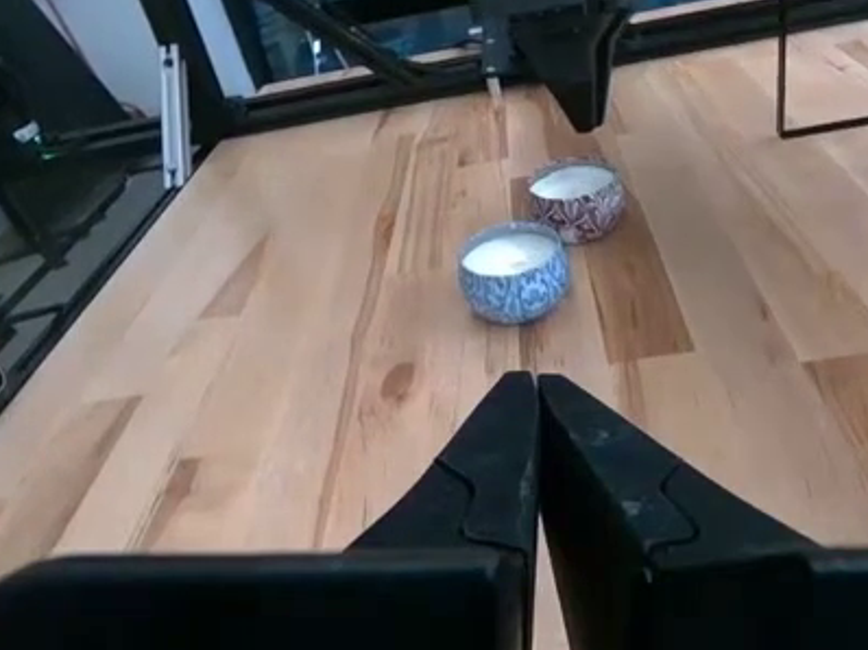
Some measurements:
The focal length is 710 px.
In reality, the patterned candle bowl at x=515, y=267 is 61 millimetres wide.
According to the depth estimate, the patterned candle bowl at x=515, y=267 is 392 millimetres from the camera.
